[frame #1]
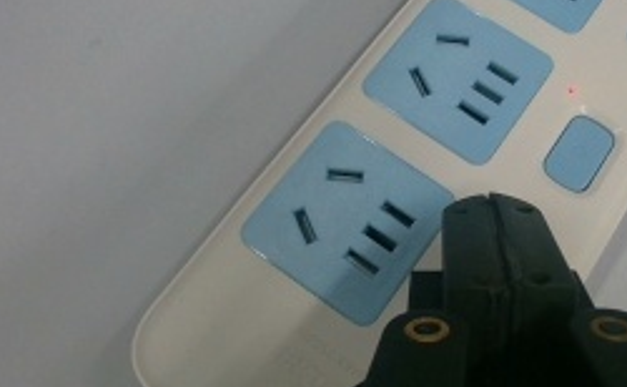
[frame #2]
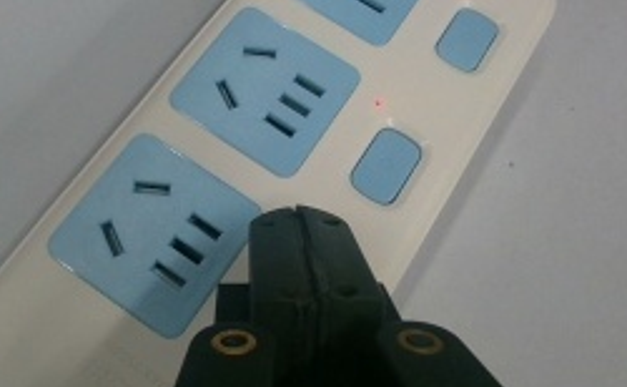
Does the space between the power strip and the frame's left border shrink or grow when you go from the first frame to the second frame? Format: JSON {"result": "shrink"}
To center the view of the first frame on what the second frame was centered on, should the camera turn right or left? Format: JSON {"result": "right"}
